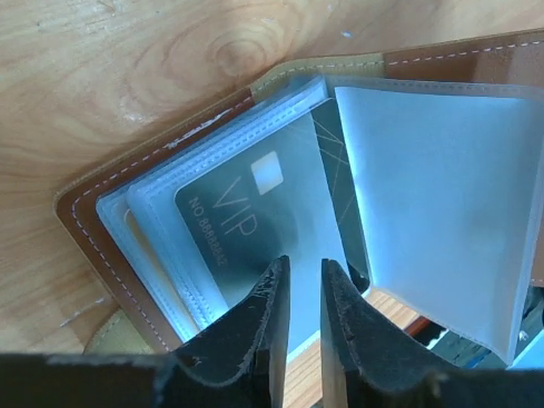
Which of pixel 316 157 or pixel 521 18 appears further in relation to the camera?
pixel 521 18

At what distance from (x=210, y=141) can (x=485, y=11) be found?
0.131m

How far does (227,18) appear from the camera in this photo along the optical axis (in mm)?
124

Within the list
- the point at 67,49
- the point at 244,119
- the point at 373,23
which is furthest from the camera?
the point at 373,23

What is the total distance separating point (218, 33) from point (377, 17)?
5.8 cm

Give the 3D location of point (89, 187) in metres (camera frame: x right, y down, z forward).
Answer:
(-0.043, -0.004, 0.117)

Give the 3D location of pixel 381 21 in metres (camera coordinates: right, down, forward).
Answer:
(0.036, -0.059, 0.154)

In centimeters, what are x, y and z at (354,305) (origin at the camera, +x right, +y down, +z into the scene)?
(1.8, 2.2, 10.3)

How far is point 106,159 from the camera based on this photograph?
0.395ft

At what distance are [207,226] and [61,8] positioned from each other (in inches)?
2.35

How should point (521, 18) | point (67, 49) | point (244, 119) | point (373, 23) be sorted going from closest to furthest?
point (67, 49), point (244, 119), point (373, 23), point (521, 18)

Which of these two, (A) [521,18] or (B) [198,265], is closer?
(B) [198,265]

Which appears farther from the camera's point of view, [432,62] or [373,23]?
[373,23]

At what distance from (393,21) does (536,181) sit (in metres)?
0.075

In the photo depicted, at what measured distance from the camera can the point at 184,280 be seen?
0.437 ft

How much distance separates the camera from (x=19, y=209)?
4.47 inches

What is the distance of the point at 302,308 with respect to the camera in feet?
0.540

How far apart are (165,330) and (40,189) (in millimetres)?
54

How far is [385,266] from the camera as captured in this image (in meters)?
0.170

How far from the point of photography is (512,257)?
0.128 m

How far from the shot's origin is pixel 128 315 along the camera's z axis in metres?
0.135

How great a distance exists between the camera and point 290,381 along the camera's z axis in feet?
0.672
